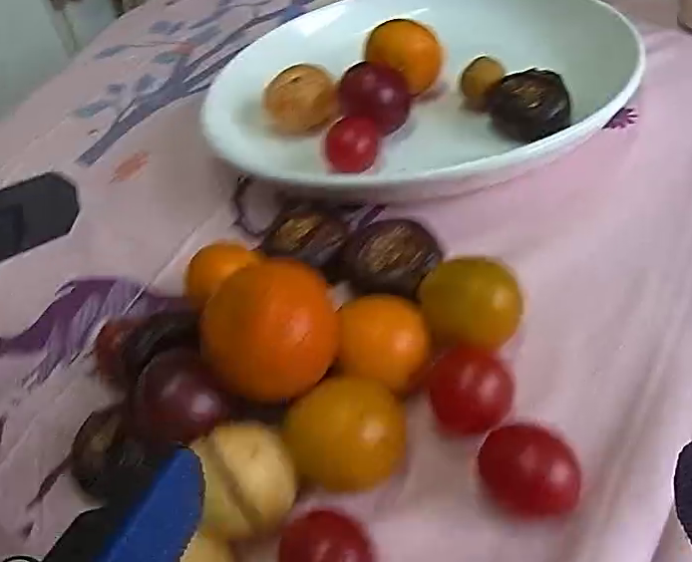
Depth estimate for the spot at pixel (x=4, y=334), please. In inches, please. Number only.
12.1
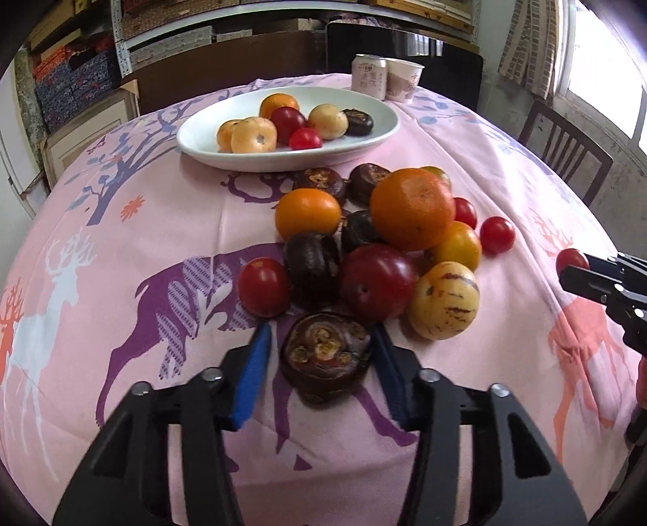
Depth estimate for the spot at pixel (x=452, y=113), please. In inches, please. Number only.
13.5
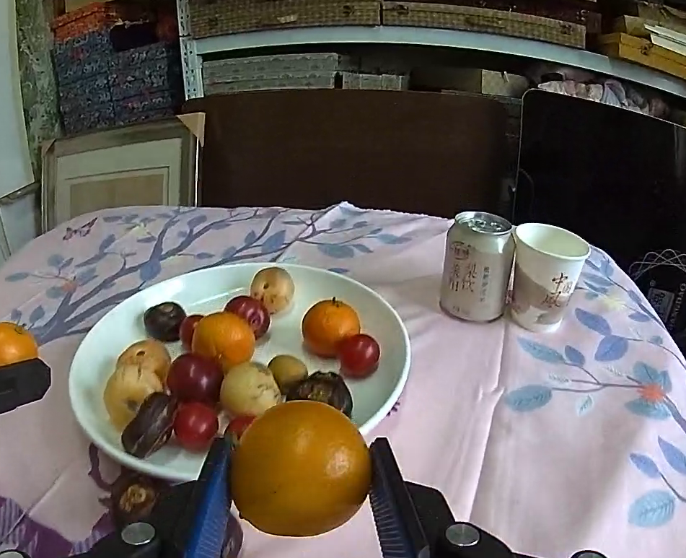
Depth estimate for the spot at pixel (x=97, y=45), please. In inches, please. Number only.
47.6
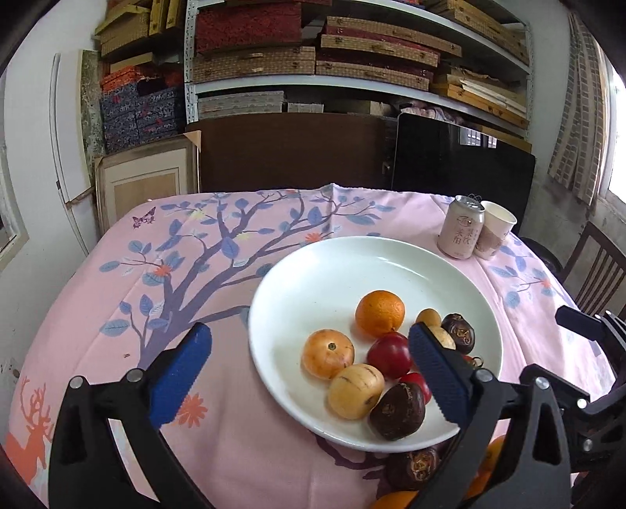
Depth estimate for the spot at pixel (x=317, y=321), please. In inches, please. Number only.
9.2
